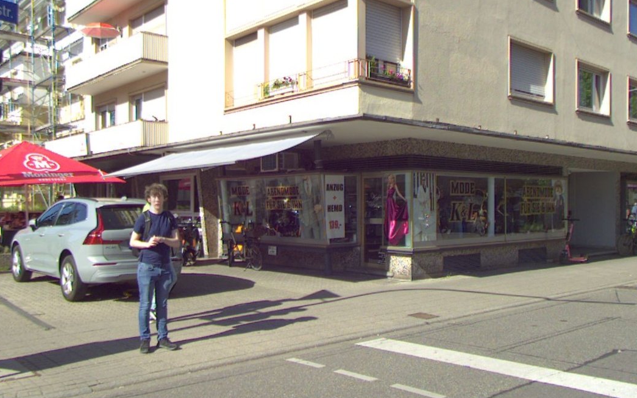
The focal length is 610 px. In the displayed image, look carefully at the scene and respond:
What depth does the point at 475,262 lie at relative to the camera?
46.7ft

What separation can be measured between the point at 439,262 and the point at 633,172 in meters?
10.7

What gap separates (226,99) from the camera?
14742 millimetres

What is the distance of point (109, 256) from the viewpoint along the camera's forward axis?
921cm

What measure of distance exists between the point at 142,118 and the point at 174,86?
2953mm

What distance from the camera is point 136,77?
70.4 feet

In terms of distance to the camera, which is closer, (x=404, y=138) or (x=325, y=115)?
(x=325, y=115)

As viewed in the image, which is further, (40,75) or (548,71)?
(40,75)

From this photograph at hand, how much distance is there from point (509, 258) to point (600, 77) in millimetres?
7511

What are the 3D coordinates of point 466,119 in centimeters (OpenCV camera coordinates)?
(329, -171, 1393)

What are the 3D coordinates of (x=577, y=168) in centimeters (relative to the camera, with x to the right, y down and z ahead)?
(840, -94, 2058)

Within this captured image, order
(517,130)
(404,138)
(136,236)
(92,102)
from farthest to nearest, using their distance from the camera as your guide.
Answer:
(92,102), (517,130), (404,138), (136,236)

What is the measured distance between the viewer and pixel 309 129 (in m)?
11.7

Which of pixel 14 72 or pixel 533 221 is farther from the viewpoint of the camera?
pixel 14 72

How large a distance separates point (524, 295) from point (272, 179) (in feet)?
26.3

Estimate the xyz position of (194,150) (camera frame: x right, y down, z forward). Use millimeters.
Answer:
(-2914, -1097, 13961)

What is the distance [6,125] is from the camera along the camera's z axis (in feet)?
83.9

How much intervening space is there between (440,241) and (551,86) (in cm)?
660

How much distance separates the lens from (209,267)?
14.5 metres

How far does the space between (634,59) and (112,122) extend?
19.1m

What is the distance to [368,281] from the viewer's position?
12.1 meters

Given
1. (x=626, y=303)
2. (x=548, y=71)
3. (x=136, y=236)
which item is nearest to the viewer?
(x=136, y=236)

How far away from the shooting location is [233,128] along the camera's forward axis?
1440 cm
